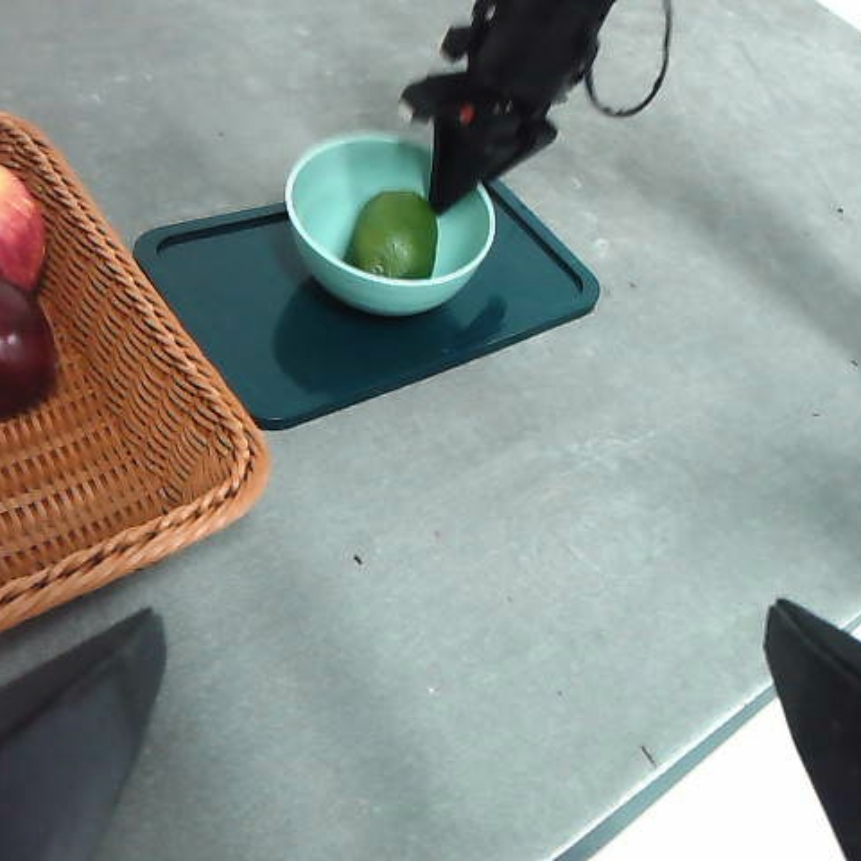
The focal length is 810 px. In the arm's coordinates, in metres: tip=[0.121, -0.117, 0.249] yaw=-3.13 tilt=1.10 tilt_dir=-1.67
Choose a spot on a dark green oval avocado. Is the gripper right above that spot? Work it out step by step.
Dark green oval avocado: at (397, 235)
Going straight down, the gripper lands: below the image
Offset right in the image ≈ -0.008 m
Offset up in the image ≈ 0.337 m
Image right, in the arm's axes = (cos(yaw), sin(yaw)) = (cos(-3.13), sin(-3.13)) = (-1.000, -0.012)
Image up, in the arm's axes = (-sin(yaw), cos(yaw)) = (0.012, -1.000)
Move = offset right · image right + offset up · image up = -0.008 · (-1.000, -0.012) + 0.337 · (0.012, -1.000) = (0.012, -0.337) m
Goal = tip + move = (0.121, -0.117) + (0.012, -0.337) = (0.133, -0.454) m
Distance to move = √(0.012² + (-0.337)²) = 0.337 m
Lined up (within 0.02 m)? 0.337 ≥ 0.02, so no
